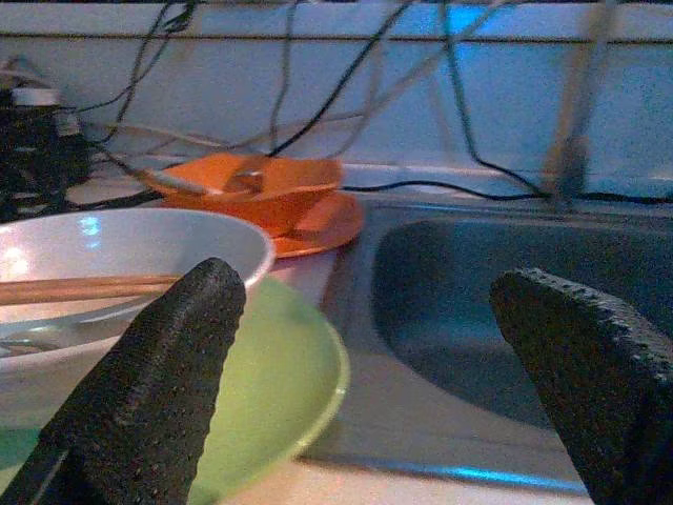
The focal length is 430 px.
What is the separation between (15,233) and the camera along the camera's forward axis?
22.8cm

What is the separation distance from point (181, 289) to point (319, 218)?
38.0 centimetres

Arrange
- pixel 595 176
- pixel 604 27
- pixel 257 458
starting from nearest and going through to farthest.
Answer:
pixel 257 458 < pixel 604 27 < pixel 595 176

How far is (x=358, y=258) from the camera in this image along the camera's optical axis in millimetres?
393

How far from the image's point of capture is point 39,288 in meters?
0.178

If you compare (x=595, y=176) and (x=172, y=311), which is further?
(x=595, y=176)

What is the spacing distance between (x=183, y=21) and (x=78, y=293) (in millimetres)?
400

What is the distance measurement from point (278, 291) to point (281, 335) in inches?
2.01

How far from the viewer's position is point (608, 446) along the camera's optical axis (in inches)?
2.60

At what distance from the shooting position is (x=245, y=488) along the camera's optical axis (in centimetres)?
15.1

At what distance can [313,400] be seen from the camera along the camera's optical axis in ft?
0.639

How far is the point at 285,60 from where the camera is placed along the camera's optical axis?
541mm

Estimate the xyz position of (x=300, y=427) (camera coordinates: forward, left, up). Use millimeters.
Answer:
(177, 16, -73)

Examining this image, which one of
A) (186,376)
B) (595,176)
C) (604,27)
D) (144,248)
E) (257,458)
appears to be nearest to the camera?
(186,376)

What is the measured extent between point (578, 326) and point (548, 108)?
53.7cm

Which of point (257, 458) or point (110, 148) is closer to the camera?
point (257, 458)

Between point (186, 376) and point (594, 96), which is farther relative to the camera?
point (594, 96)

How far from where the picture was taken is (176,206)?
14.13 inches

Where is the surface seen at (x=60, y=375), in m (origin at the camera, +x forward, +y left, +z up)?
(0.129, 0.085, -0.037)

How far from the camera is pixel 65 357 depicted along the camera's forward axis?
12.4 centimetres

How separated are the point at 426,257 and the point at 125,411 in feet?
1.547

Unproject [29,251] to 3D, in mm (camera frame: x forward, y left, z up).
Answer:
(227, 165, 1)

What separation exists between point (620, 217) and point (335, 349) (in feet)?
1.507
